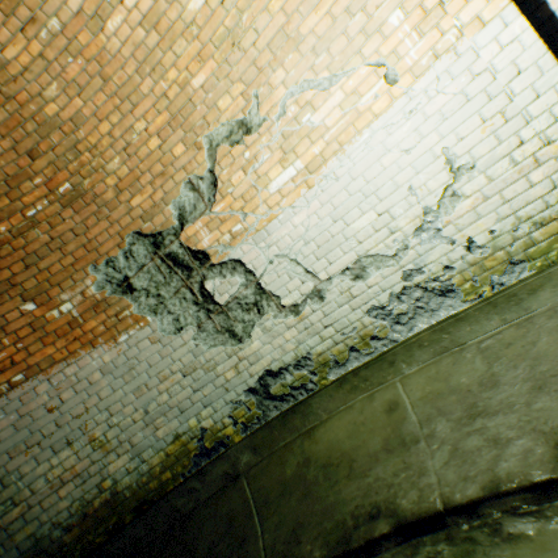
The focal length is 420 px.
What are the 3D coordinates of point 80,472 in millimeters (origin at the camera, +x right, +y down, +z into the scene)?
(-1881, 1836, 3737)

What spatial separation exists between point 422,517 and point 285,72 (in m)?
3.38

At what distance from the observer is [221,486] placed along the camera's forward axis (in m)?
3.88

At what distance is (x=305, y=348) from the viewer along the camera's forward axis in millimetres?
4020

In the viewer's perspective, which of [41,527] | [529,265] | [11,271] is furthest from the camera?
[11,271]

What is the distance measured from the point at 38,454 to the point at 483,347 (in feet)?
13.0

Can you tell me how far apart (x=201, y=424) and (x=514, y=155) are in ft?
11.4

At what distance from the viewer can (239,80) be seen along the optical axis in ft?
12.2

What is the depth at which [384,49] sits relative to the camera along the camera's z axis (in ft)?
10.8

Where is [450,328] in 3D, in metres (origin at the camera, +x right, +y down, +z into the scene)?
(1.38, 0.42, 3.48)

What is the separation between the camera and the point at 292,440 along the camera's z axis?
3.88m

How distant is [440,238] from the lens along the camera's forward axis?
136 inches

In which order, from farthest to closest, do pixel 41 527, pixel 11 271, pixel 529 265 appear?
pixel 11 271, pixel 41 527, pixel 529 265

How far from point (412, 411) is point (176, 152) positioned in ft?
10.1

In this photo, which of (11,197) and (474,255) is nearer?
(474,255)

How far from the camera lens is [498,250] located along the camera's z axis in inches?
130

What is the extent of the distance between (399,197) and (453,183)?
399 mm

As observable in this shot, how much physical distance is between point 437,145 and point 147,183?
258 cm

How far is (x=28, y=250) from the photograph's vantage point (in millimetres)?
3955

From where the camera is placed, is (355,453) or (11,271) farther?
(11,271)

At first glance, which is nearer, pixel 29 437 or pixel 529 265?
pixel 529 265

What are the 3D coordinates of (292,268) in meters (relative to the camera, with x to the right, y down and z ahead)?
(0.11, -0.08, 3.97)

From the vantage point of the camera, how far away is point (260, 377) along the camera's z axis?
411 cm
